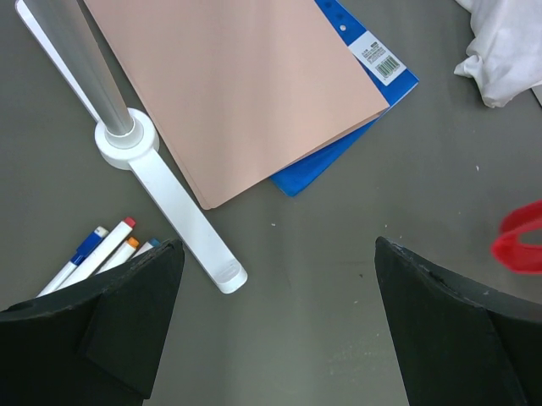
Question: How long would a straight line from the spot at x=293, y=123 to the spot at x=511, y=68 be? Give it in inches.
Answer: 10.5 in

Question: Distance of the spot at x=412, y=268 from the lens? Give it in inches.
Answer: 4.2 in

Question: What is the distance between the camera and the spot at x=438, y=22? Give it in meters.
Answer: 0.472 m

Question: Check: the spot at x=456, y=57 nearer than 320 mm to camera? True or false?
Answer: False

